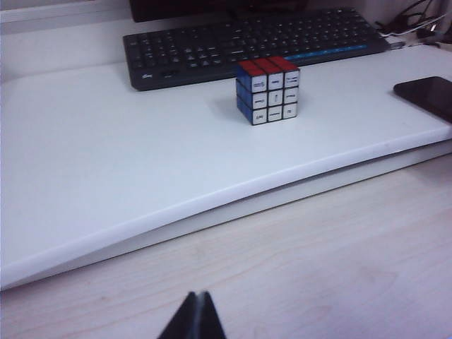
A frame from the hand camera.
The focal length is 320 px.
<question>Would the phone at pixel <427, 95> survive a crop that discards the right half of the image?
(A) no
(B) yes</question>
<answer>A</answer>
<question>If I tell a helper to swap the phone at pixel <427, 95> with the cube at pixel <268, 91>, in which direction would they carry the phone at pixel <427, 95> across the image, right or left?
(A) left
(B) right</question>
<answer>A</answer>
